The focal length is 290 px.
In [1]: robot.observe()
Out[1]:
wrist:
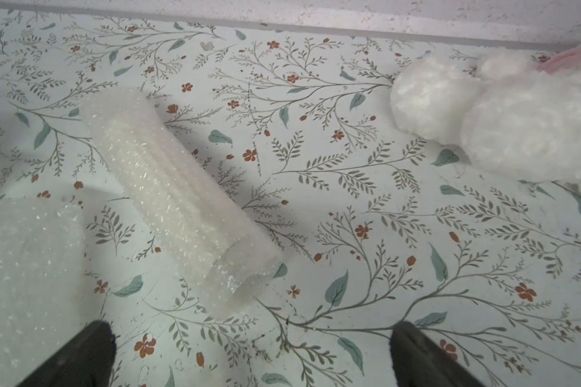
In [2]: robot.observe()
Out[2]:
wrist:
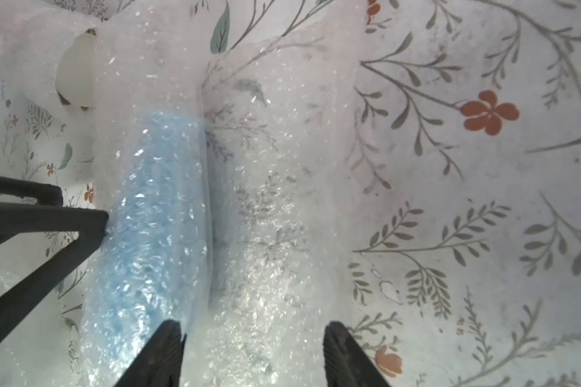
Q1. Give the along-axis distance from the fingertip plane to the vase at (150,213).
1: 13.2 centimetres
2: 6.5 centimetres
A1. 2

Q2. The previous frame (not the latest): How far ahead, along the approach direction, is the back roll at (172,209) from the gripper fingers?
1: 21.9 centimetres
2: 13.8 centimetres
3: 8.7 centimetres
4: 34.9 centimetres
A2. 2

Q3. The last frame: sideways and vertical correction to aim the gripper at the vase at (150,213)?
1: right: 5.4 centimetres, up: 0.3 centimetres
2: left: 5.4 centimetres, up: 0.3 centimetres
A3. 2

